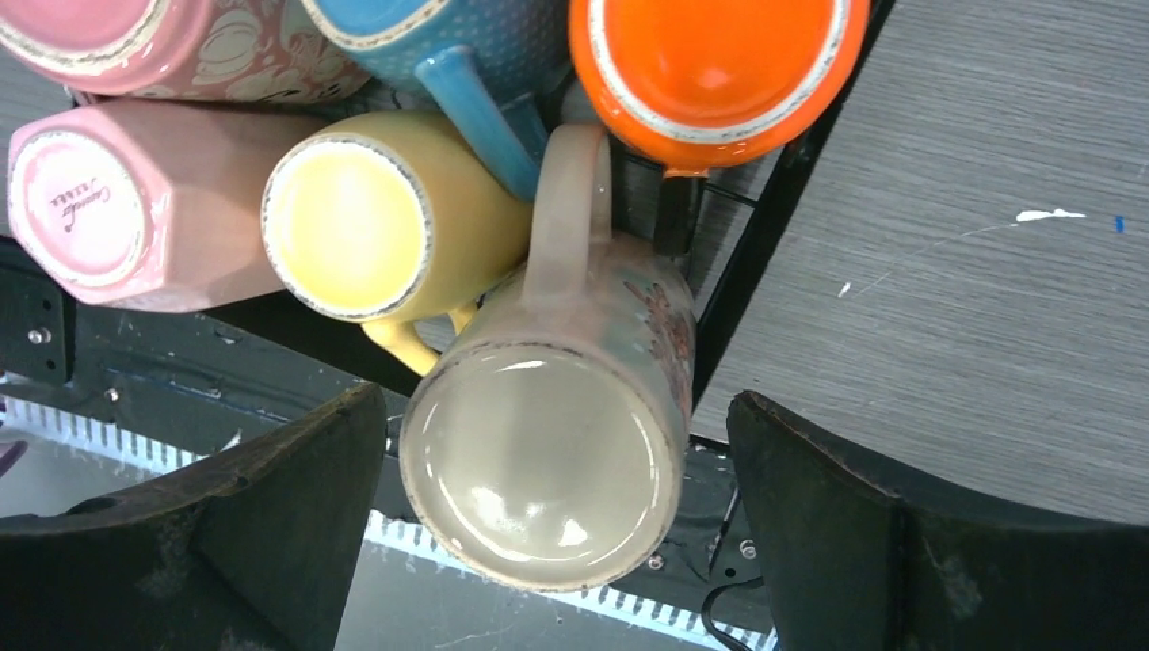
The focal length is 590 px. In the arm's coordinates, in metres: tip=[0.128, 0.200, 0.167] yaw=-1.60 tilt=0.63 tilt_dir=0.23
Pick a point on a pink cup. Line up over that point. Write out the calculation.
Pink cup: at (229, 50)
Where the gripper would land: (555, 403)
Gap right in the image ~ -0.106 m
Gap up in the image ~ 0.093 m
Image right, in the arm's axes = (cos(yaw), sin(yaw)) = (cos(-1.60), sin(-1.60)) = (-0.029, -1.000)
Image up, in the arm's axes = (-sin(yaw), cos(yaw)) = (1.000, -0.029)
Move = gap right * image right + gap up * image up = -0.106 * (-0.029, -1.000) + 0.093 * (1.000, -0.029) = (0.096, 0.103) m
New position = tip + move = (0.128, 0.200) + (0.096, 0.103) = (0.224, 0.303) m
Distance to move = sqrt(0.096**2 + 0.103**2) = 0.141 m
Lined up already (within 0.02 m)? 0.141 >= 0.02, so no
